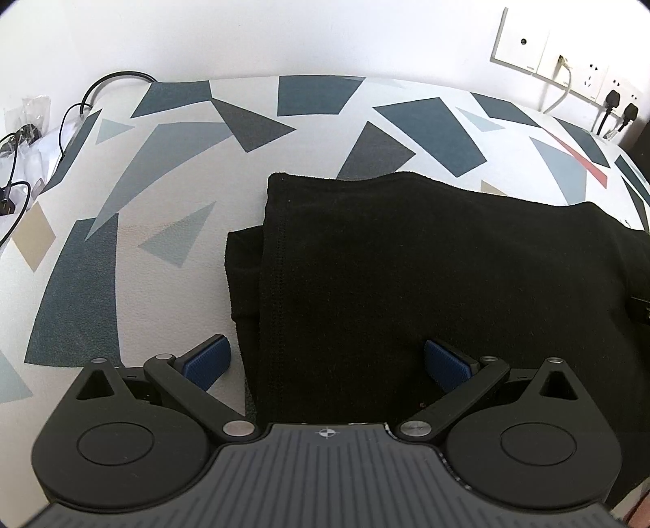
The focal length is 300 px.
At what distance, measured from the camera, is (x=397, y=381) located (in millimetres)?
132

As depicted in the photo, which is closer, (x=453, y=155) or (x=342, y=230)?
(x=342, y=230)

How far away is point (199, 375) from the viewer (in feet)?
0.352

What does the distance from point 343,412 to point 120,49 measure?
48.1cm

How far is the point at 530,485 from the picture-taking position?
35 millimetres

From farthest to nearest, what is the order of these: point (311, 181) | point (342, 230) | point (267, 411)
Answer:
point (311, 181) → point (342, 230) → point (267, 411)

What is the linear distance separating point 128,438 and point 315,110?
305mm

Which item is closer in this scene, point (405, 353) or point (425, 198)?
point (405, 353)

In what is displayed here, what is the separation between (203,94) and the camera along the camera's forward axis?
0.303m

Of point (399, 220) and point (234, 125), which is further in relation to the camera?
point (234, 125)

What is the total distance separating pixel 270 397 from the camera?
125mm

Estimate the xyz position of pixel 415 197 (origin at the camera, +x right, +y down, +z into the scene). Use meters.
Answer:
(0.059, -0.046, 0.192)

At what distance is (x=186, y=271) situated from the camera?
0.573 feet

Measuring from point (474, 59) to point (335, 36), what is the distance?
19.7 cm

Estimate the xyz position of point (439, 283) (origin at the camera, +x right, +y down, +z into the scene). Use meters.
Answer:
(0.063, 0.009, 0.158)

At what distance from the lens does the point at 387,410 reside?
12.6 centimetres

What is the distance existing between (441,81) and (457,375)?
409 mm

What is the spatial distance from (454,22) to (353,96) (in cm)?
18.8

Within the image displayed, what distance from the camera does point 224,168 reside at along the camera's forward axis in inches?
8.91

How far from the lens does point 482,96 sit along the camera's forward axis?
1.133ft

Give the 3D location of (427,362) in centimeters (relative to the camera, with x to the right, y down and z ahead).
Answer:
(4.8, 4.5, 13.1)

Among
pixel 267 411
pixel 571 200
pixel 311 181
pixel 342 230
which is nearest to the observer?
pixel 267 411

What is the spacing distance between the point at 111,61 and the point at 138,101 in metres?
0.096
